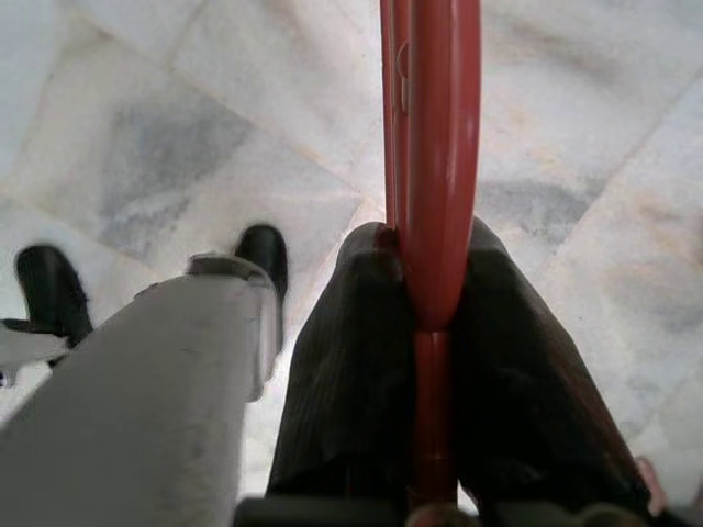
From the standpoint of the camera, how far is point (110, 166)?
1.940 feet

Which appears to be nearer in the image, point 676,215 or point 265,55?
point 265,55

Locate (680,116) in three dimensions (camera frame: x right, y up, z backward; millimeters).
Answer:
(498, 216, -676)

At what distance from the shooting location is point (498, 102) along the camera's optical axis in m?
0.635

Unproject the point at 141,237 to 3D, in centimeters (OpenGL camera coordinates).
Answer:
(-29.3, 3.0, -61.5)

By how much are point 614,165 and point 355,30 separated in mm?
426

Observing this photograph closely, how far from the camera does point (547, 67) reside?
25.03 inches

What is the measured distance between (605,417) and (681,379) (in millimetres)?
844

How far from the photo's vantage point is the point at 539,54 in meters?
0.631

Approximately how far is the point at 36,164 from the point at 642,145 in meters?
0.861

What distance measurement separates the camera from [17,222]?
23.51 inches

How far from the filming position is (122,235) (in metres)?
0.612

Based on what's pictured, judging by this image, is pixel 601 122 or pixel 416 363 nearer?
pixel 416 363

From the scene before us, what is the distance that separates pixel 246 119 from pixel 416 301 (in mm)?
592

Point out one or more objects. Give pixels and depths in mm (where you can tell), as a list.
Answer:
- red plastic hanger (431, 165)
- pale marble floor (165, 144): 595 mm

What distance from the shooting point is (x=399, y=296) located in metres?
0.064

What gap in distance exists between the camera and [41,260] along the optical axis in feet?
1.951

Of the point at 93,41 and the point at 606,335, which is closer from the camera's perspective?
the point at 93,41
